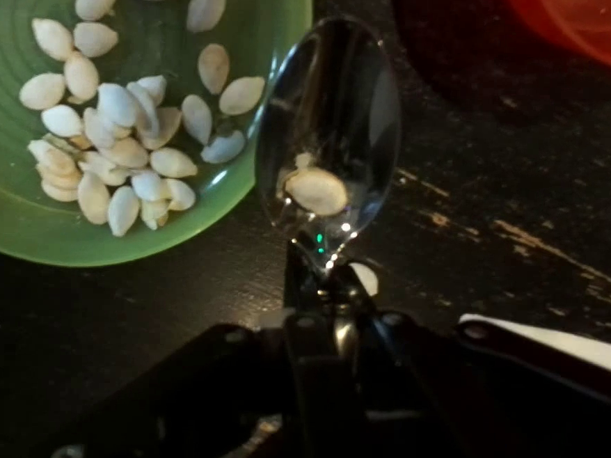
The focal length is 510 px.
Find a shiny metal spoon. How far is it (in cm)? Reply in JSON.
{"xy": [330, 118], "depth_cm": 14.0}
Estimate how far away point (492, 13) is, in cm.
20.0
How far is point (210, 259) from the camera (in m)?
0.234
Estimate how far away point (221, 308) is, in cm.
24.1
